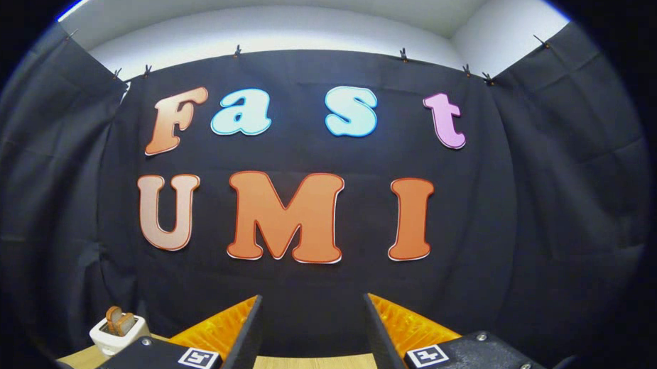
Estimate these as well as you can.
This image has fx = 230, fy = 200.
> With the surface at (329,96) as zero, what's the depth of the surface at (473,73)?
211 mm
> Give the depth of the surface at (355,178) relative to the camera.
731 mm
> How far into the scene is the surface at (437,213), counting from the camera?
729 mm
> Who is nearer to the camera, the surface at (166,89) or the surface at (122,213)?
the surface at (122,213)
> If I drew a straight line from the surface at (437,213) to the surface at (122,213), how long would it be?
1199 mm
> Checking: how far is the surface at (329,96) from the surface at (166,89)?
740 mm
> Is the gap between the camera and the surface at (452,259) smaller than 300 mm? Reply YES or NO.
NO
